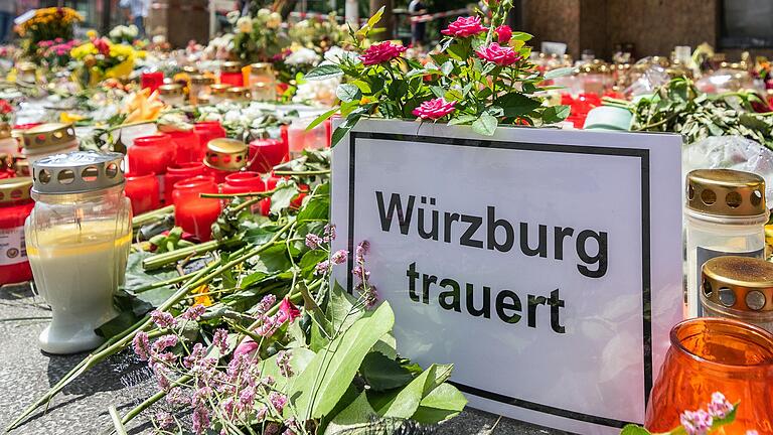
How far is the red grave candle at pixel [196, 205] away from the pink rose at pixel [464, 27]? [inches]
19.5 in.
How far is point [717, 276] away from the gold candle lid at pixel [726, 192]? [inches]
3.3 in.
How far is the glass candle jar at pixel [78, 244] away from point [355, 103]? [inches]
11.5 in.
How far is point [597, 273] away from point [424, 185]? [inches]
6.1 in.
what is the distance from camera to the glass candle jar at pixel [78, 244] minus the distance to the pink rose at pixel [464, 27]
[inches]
4.7 in.
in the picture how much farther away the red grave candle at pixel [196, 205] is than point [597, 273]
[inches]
16.5 in.
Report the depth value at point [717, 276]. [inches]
21.2 in.
